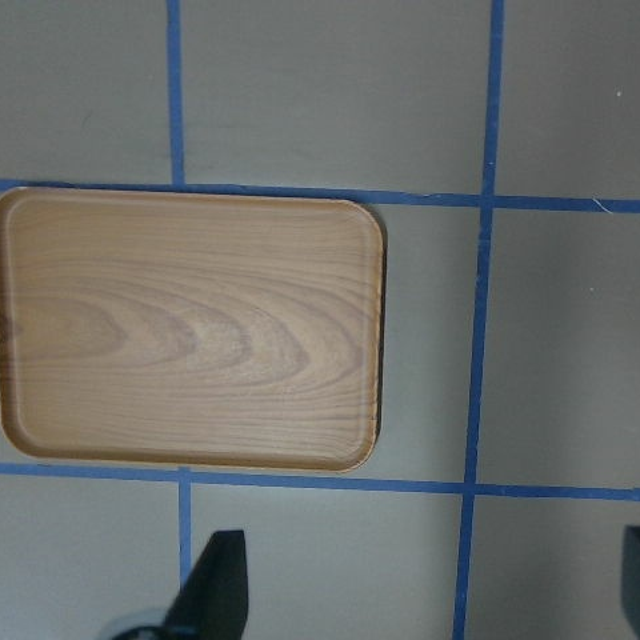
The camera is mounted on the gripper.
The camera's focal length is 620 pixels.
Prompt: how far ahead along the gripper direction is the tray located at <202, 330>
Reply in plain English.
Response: The tray located at <202, 330>: 34.7 cm.

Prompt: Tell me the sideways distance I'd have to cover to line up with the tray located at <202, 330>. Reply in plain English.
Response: Roughly 16.0 cm left for the tray located at <202, 330>.

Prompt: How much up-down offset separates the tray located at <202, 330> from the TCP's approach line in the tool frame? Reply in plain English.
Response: That's 1.5 cm up, gripper frame.

